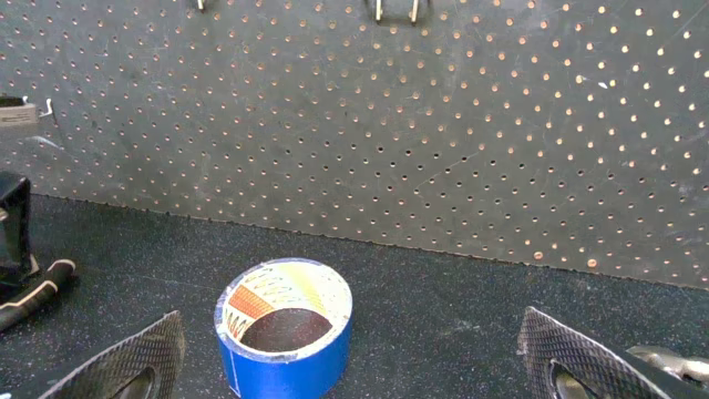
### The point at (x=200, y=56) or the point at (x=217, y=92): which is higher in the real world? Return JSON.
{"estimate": "point at (x=200, y=56)"}

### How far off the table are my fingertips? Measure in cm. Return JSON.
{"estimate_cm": 15}

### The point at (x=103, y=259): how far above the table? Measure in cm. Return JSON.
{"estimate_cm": 0}

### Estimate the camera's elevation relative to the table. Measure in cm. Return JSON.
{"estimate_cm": 23}

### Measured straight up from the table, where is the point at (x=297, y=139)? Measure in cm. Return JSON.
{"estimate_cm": 10}

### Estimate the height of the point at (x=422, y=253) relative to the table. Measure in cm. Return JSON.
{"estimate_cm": 0}

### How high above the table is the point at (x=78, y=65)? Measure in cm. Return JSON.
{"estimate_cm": 15}

